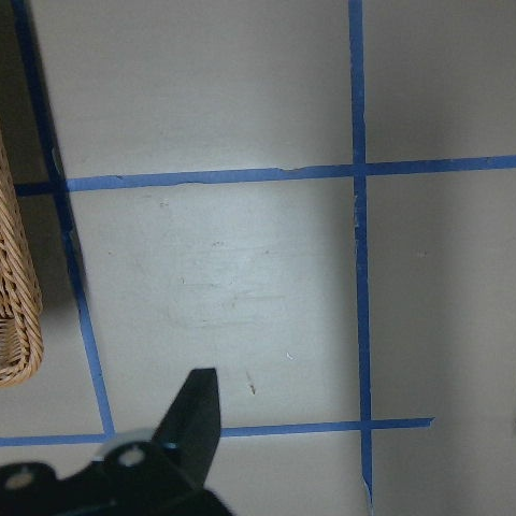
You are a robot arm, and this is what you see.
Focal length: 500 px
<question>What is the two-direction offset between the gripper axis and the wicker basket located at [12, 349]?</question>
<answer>25.9 centimeters left, 7.7 centimeters down</answer>
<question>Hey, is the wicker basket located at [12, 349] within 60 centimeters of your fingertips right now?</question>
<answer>yes</answer>
